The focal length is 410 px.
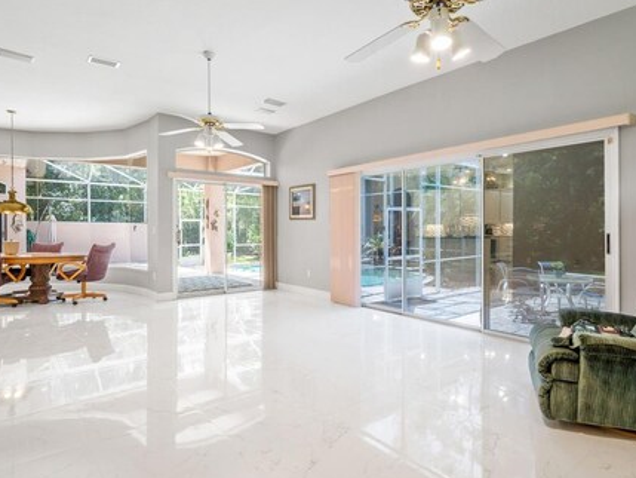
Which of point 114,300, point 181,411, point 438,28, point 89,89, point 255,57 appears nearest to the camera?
point 438,28

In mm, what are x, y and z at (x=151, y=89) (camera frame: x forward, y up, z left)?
(5672, 2028, 2239)

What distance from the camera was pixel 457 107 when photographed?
492cm

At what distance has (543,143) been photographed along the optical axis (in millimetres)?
4044

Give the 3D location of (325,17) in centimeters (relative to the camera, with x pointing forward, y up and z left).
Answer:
(364, 198, -7)

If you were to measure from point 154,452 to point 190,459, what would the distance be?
0.77 ft

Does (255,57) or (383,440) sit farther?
(255,57)

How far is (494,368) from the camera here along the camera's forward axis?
358cm

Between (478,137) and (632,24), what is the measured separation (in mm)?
1678

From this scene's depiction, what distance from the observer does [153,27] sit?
3.90m

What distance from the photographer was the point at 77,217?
9.30m

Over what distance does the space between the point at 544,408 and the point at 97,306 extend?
637 centimetres

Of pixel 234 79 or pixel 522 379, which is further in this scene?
pixel 234 79

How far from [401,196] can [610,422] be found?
13.3 ft

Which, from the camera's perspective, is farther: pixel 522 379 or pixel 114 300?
pixel 114 300

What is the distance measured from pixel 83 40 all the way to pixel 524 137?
4546 mm

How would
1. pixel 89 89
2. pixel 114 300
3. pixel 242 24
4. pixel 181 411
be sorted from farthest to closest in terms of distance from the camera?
pixel 114 300, pixel 89 89, pixel 242 24, pixel 181 411

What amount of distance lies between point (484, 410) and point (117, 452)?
7.51 feet

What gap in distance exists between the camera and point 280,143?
810cm

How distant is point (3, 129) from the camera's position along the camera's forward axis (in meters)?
8.00

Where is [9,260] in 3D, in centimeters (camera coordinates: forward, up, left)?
(658, -32, 472)

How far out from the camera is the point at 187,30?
3.94m

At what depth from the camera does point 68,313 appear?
6.10m
